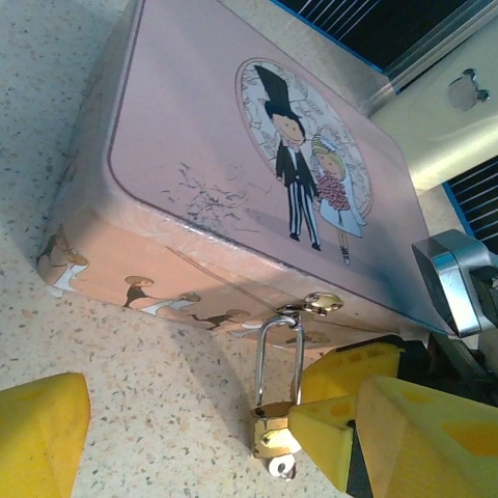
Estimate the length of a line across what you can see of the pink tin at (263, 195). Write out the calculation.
True size ~ 18.6 cm
Edge pixels: (229, 332), (297, 64)
Size in pixels = sqrt((297 - 229)**2 + (332 - 64)**2) = 276 px
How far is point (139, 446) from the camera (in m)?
0.189
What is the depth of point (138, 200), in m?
0.142
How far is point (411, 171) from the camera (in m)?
0.540
